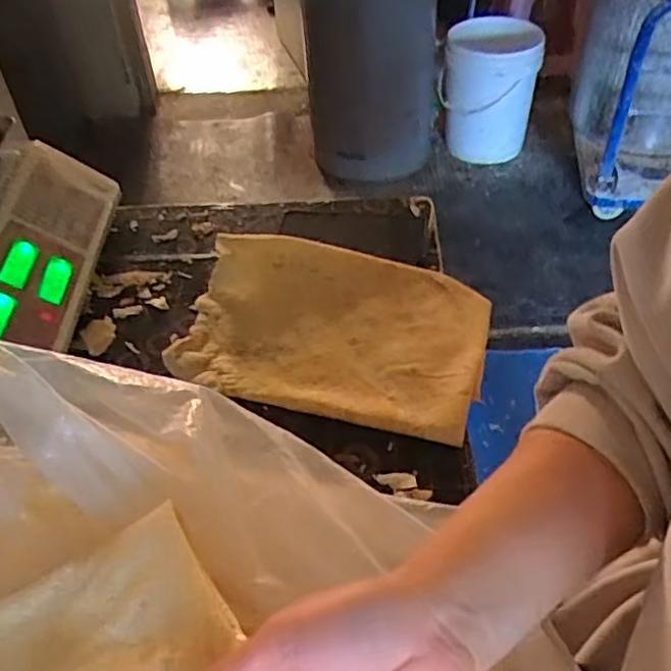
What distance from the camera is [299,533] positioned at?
1.247 feet

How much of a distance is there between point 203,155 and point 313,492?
2.21 m

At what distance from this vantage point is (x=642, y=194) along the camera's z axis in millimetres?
1828

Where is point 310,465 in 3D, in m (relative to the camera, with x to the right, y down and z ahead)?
(-0.015, 0.080, 0.410)

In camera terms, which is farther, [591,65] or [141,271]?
[591,65]

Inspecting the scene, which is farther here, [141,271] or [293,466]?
[141,271]

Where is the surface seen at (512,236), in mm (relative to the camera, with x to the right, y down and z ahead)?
(533, -300, 2010)

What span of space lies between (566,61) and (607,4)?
2.197ft

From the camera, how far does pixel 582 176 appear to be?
194.6 cm

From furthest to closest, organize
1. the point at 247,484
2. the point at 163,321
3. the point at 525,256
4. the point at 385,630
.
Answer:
the point at 525,256 → the point at 163,321 → the point at 247,484 → the point at 385,630

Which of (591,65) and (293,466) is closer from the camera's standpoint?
(293,466)

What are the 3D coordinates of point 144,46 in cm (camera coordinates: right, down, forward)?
(-69.8, -105.6, 243.5)

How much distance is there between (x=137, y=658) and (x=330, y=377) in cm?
30.5

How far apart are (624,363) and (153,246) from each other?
518 mm

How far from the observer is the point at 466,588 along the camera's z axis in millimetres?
291

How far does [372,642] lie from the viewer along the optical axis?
0.27 meters

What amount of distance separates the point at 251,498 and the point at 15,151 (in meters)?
0.49

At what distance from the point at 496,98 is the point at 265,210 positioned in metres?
1.47

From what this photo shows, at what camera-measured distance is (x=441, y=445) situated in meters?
0.52

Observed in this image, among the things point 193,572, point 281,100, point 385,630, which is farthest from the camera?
point 281,100

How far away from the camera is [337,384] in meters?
0.57

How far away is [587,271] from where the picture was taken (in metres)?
2.07

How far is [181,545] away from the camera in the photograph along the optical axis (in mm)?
342
